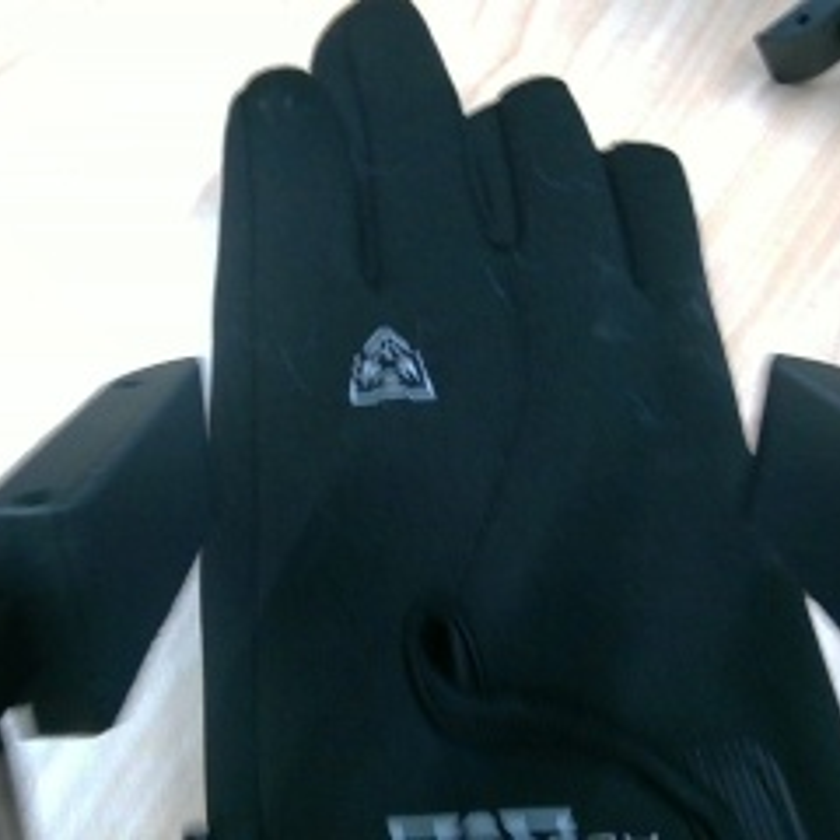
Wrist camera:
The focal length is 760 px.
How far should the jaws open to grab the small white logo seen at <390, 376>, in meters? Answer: 0.014
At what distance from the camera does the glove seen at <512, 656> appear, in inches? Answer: 4.8
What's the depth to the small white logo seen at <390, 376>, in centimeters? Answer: 15.5
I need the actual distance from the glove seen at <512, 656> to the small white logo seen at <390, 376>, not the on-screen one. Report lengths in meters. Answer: 0.061
